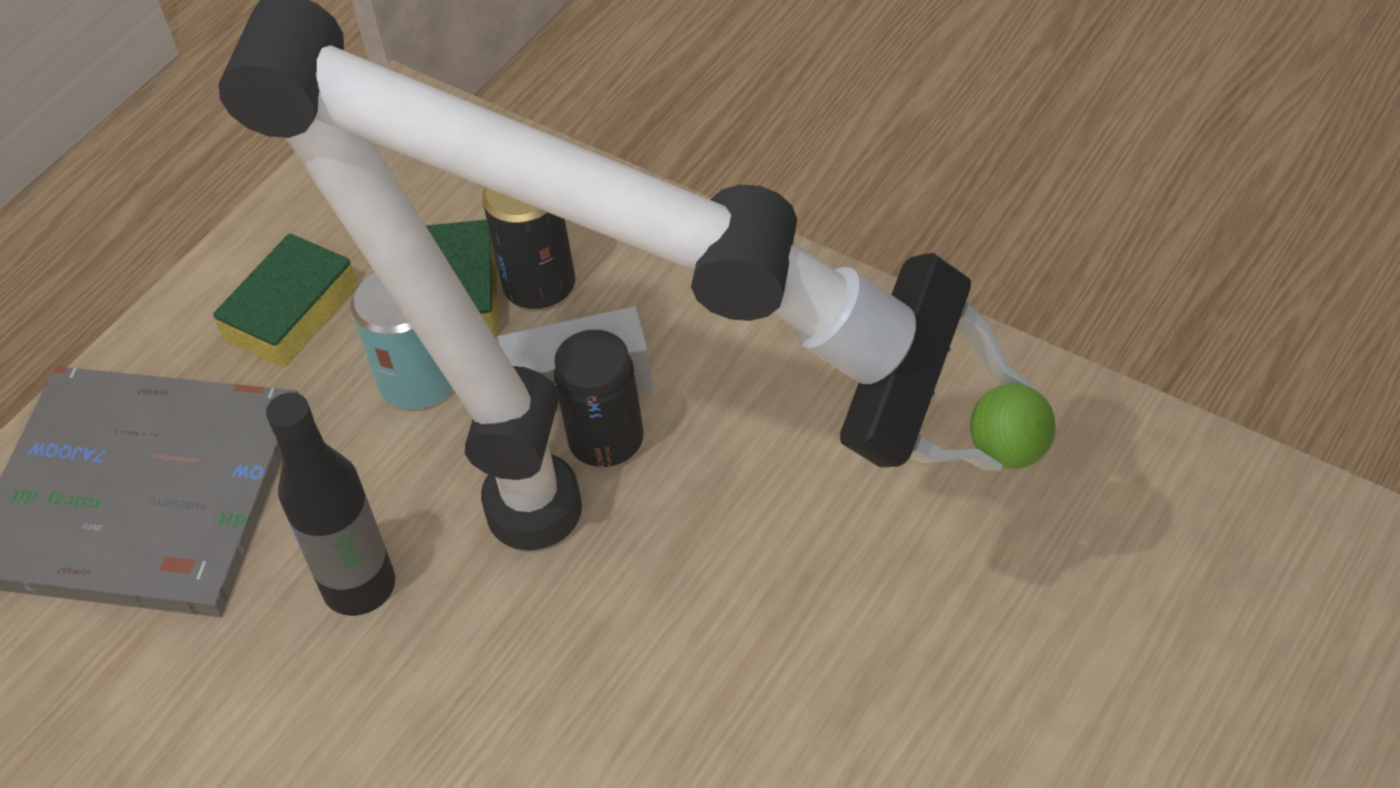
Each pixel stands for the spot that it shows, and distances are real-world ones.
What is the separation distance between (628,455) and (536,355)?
4.49 inches

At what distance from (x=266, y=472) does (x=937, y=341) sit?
59.4cm

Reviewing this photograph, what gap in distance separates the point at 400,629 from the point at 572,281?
0.364 m

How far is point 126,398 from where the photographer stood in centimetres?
155.8

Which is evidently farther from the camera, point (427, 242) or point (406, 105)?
point (427, 242)

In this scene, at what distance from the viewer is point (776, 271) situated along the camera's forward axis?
1.139 m

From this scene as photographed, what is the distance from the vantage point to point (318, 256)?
1623 millimetres

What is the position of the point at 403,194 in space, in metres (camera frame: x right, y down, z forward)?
(-0.197, -0.132, 1.206)

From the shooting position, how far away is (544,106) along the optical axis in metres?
2.957

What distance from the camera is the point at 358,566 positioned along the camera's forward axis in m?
1.385

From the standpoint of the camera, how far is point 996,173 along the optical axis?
279.8 centimetres

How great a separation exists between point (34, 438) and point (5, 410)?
1191 millimetres

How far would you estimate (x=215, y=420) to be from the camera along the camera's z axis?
153.6cm

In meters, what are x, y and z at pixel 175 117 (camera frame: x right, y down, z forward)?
(-0.867, -0.457, 3.000)

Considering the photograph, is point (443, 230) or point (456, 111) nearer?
point (456, 111)

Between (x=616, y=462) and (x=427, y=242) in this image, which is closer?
(x=427, y=242)

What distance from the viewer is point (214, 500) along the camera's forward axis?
4.874 ft

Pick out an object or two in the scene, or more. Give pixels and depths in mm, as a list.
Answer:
- bottle (329, 513): 1324 mm
- box (136, 490): 1497 mm
